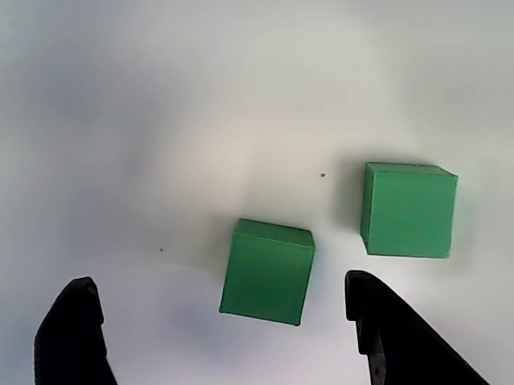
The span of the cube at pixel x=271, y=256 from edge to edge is 0.021 m.
